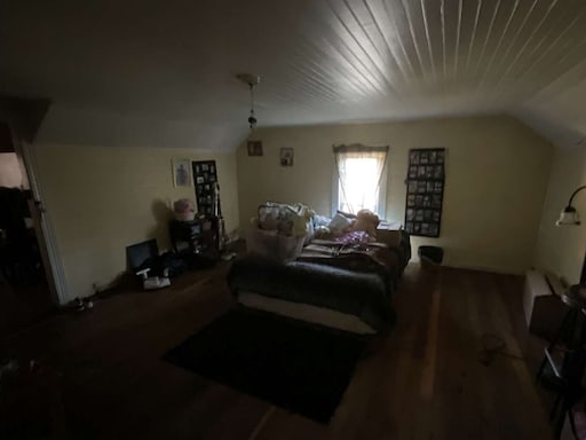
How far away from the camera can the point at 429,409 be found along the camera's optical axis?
1792mm

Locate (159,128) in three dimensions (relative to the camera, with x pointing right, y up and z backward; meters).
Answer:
(-1.77, 1.20, -3.96)

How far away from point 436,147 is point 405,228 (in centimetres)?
129

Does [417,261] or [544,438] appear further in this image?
[417,261]

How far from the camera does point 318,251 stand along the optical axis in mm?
3265

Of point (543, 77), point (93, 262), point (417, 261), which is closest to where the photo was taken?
point (543, 77)

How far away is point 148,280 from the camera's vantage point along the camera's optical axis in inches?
147

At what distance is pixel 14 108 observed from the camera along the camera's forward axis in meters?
2.84

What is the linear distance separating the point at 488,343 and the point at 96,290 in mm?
4392

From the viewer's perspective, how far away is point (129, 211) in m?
3.96

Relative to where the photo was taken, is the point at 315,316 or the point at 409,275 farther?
the point at 409,275

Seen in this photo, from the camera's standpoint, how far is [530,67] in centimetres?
194

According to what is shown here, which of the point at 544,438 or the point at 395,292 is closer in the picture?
the point at 544,438

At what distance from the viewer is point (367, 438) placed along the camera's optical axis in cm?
161

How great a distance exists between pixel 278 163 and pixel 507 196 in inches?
144

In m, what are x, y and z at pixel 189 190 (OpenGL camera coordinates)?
(-1.70, 0.46, -4.80)

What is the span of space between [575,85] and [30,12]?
10.9 feet

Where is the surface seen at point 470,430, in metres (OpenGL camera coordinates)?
(1.11, -1.30, -1.63)

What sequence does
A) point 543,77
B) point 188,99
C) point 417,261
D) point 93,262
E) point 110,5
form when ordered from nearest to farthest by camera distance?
point 110,5 < point 543,77 < point 188,99 < point 93,262 < point 417,261

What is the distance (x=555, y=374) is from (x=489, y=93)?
2452 millimetres

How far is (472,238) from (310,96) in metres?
3.18

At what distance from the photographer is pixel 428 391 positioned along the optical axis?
76.5 inches

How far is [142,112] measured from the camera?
3443 millimetres
